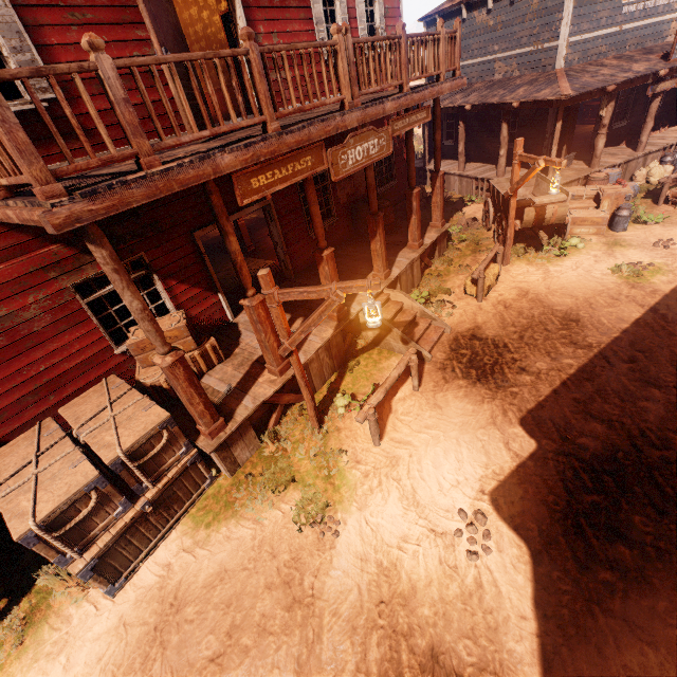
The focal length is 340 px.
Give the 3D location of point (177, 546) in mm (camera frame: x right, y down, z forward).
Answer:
(-2511, 3236, 5270)

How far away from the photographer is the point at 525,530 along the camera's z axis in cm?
459

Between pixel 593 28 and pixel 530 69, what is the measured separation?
2037mm

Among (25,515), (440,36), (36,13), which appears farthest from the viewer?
(440,36)

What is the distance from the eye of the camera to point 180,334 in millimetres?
6445

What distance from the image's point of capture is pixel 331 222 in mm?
10852

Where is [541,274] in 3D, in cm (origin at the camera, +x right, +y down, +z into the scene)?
(572, -181, 955)

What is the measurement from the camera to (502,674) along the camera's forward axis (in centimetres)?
358

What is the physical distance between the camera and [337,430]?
21.4 ft

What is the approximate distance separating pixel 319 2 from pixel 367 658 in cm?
1300

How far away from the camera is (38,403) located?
5930mm

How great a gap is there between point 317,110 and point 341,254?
392cm

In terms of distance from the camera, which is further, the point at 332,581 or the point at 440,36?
the point at 440,36

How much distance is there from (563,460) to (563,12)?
1490 cm

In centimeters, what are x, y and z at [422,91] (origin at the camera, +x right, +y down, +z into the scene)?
(182, -536, 734)

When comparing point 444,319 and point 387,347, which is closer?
point 387,347

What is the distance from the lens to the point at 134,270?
13.4 meters

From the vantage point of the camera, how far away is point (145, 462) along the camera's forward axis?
5020 mm

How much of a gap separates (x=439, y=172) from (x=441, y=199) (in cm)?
79

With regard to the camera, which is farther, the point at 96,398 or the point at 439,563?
the point at 96,398

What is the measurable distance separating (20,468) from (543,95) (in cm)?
1603

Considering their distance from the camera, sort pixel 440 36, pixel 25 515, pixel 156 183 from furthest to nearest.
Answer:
pixel 440 36, pixel 25 515, pixel 156 183

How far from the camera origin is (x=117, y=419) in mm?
5211
